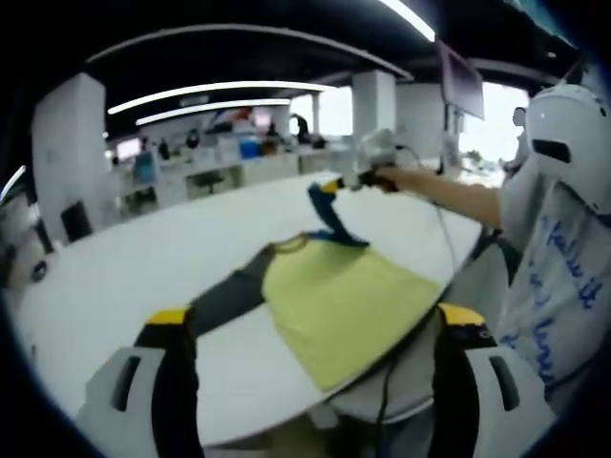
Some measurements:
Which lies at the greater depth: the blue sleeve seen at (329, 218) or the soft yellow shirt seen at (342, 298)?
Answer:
blue sleeve
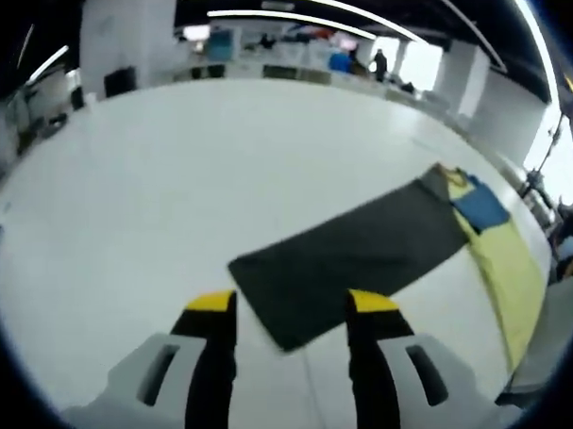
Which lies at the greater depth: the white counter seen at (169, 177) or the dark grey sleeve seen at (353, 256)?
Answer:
white counter
